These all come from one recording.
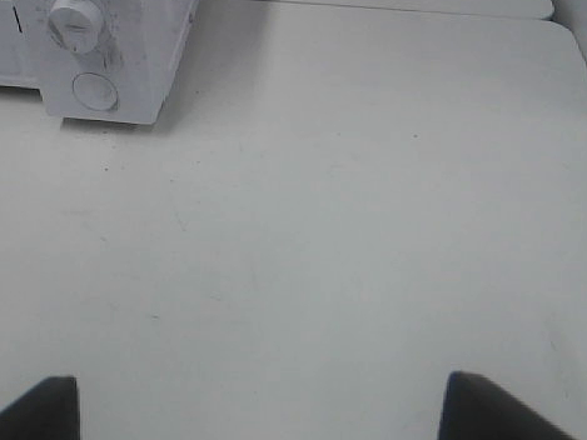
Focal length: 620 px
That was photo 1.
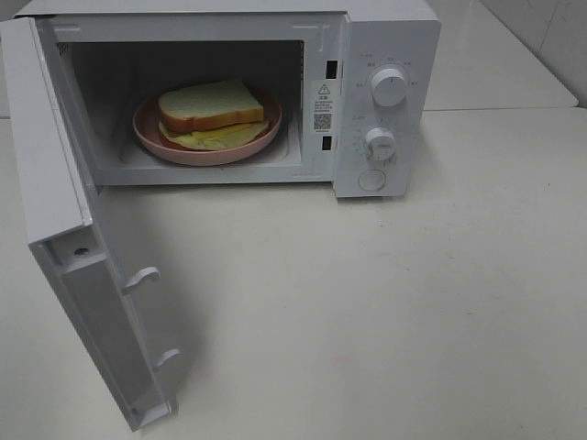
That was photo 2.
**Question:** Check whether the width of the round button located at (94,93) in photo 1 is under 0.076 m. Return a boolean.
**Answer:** true

